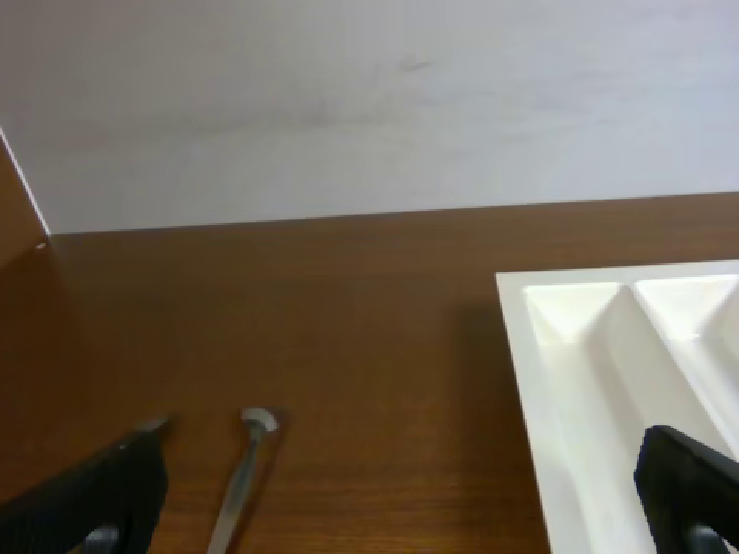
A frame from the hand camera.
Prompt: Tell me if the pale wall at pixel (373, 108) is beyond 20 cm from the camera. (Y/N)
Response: Y

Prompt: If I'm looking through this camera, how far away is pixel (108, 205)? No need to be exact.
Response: 66 cm

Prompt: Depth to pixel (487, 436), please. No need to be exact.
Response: 31 cm

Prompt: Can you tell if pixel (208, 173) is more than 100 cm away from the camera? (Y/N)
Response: N

